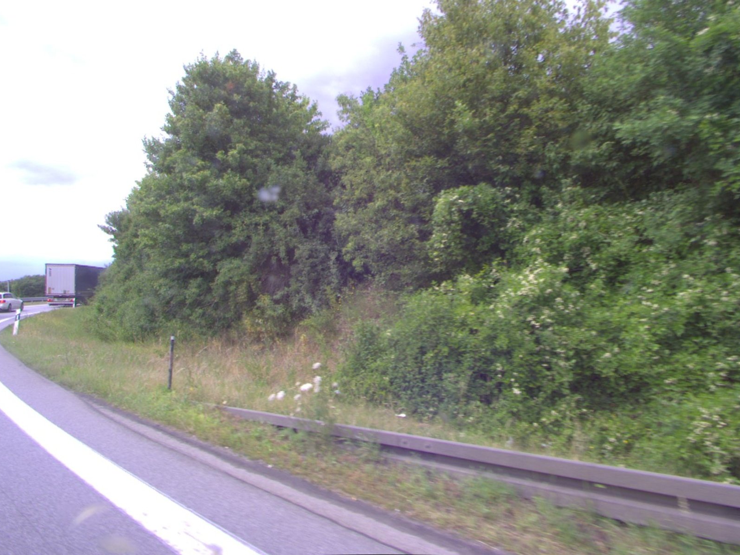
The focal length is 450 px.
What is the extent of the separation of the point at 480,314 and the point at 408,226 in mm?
5079

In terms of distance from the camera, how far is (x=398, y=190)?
34.1ft

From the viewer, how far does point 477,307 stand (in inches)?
281

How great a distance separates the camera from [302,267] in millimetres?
11803

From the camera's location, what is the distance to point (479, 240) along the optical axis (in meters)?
8.57

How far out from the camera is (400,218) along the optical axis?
11.3 metres

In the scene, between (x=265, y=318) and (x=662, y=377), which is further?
(x=265, y=318)

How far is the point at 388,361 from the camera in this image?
23.6 feet

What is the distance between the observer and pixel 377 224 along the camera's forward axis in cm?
1121

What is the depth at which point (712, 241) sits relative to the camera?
5438 mm

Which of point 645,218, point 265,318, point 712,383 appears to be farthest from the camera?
point 265,318

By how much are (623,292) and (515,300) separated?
1.92m

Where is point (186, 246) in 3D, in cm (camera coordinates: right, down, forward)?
(-530, -86, 1320)

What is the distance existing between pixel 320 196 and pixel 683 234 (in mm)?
9382

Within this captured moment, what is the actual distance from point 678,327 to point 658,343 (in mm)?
292

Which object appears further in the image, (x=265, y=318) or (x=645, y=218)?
(x=265, y=318)

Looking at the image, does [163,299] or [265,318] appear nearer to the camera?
[265,318]

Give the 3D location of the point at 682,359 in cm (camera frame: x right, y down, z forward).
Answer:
(374, 95, 535)

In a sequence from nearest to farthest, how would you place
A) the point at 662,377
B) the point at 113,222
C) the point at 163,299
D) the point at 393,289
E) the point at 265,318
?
1. the point at 662,377
2. the point at 393,289
3. the point at 265,318
4. the point at 163,299
5. the point at 113,222

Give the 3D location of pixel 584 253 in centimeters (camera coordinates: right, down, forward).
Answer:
(335, -36, 704)

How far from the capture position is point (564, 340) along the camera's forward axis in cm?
591

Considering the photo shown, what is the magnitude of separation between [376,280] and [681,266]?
301 inches

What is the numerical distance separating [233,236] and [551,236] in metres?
9.06
